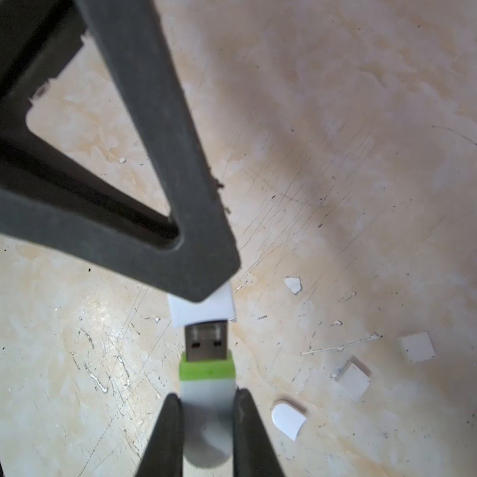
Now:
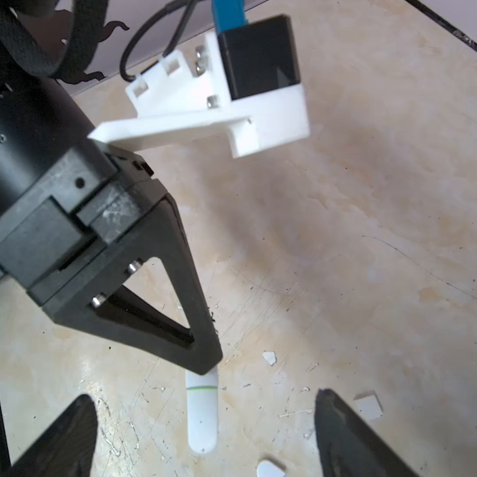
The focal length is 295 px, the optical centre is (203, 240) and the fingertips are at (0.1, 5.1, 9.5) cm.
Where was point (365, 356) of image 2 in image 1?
[418, 285]
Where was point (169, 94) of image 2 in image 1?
out of view
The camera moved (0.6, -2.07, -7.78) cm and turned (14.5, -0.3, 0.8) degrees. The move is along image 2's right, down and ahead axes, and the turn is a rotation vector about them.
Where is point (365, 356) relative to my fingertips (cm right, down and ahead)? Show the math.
Match in image 1: (418, 285)
Lens distortion: small
Corrected for the turn = (418, 285) rotated by (-14.5, 0.3, -0.8) degrees = (438, 363)
Disparity in x = 438 - 365 = 73 px
Pixels from centre = 438 - 203 = 235 px
Depth = (focal length * move right - pixels from centre * move ahead) / disparity = (295 * 0.6 - 235 * (-7.78)) / 73 = (177 - (-1828.3)) / 73 = 2005.3 / 73 = 27.5 cm
Right of the camera: about 15.1 cm
Down from the camera: about 10.1 cm
From the fingertips = (right, down, depth) - fingertips = (15.1, 10.1, 27.5) - (0.1, 5.1, 9.5) = (15.0, 5.0, 18.0) cm
Between the fingers? no
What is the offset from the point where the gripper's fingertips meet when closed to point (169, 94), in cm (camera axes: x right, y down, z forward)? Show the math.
Match in image 1: out of view, so can't triangulate
Depth: about 12.5 cm
Right of the camera: about -1.4 cm
Down from the camera: about -5.8 cm
From the fingertips = (right, down, depth) - fingertips = (-1.4, -5.8, 12.5) - (0.1, 5.1, 9.5) = (-1.5, -10.9, 3.0) cm
Between the fingers? no
